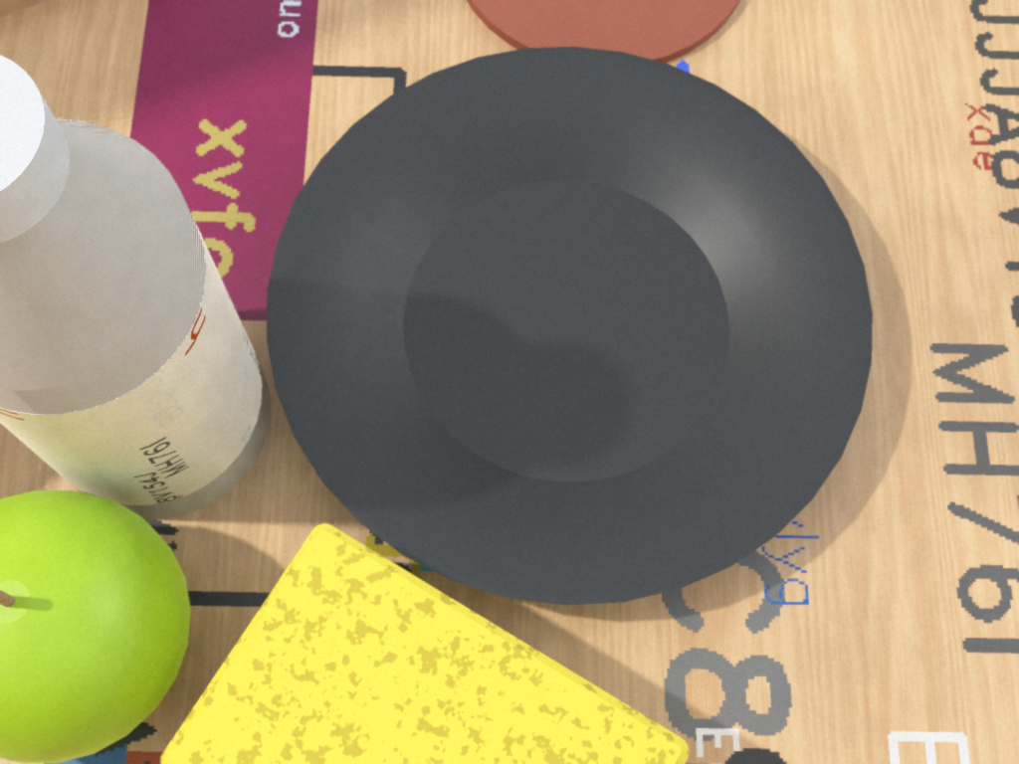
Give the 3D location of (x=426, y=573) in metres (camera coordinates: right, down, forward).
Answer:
(-0.021, 0.049, 0.318)

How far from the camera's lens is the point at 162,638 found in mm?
273

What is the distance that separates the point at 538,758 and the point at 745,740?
67mm

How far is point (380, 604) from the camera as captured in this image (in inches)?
10.82

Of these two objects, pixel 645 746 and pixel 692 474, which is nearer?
pixel 645 746

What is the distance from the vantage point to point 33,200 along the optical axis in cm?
20.2

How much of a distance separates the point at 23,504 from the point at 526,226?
15.2 centimetres

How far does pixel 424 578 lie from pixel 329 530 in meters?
0.045

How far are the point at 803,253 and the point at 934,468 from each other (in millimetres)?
67

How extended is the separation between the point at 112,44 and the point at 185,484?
149 millimetres

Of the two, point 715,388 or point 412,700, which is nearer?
point 412,700

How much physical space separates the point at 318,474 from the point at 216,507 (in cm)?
3.4

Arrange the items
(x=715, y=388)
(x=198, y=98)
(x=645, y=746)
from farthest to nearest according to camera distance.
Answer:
(x=198, y=98)
(x=715, y=388)
(x=645, y=746)

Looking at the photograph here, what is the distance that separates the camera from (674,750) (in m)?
0.265

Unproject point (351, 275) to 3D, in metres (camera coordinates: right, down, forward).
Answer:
(-0.042, -0.029, 0.334)

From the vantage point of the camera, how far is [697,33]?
0.373m

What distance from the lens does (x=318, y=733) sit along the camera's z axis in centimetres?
26.5

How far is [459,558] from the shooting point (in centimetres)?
30.2

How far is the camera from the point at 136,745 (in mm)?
302

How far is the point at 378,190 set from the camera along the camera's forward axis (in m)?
0.342

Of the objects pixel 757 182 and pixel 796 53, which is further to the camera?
pixel 796 53

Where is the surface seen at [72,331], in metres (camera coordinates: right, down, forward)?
(-0.079, -0.009, 0.223)

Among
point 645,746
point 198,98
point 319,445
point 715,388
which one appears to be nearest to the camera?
point 645,746
